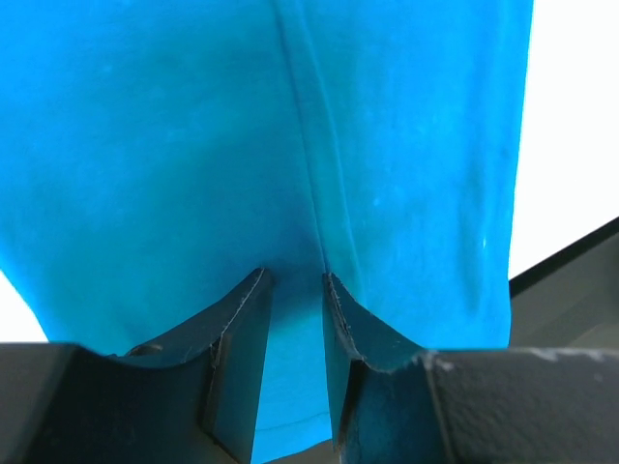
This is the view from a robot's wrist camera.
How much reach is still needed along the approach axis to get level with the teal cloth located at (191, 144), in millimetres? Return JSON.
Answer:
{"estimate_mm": 19}
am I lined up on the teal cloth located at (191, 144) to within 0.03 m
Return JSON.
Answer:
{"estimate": false}
